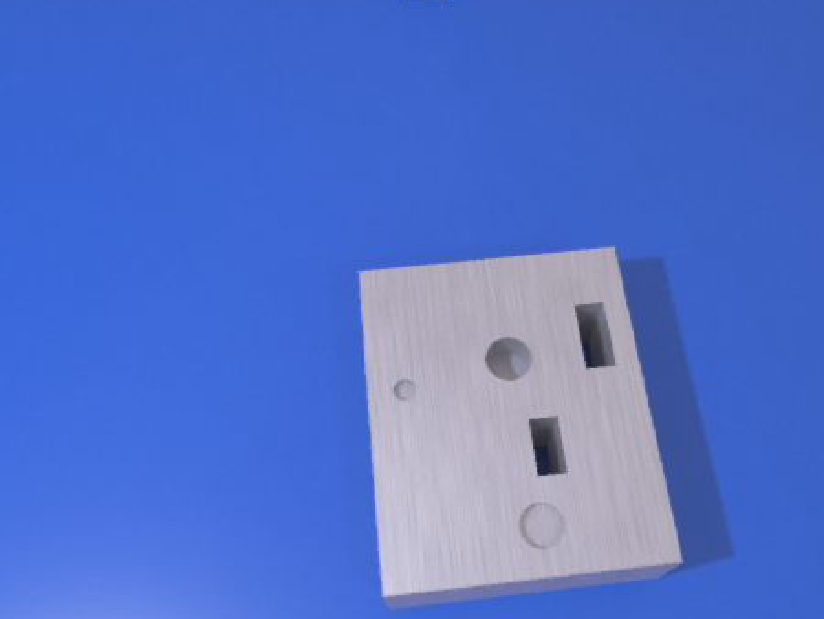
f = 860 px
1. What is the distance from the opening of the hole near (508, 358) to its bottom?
Roughly 0.6in.
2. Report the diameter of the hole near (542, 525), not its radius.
Roughly 0.6in.
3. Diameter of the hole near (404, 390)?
Roughly 0.3in.
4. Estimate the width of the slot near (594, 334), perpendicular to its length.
Roughly 0.4in.
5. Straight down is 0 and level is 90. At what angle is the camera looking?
Roughly 25 deg.
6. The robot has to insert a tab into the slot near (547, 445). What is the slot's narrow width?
Roughly 0.4in.
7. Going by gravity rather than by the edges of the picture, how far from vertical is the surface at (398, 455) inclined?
Roughly 90 deg.
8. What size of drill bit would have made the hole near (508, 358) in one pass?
Roughly 0.6in.
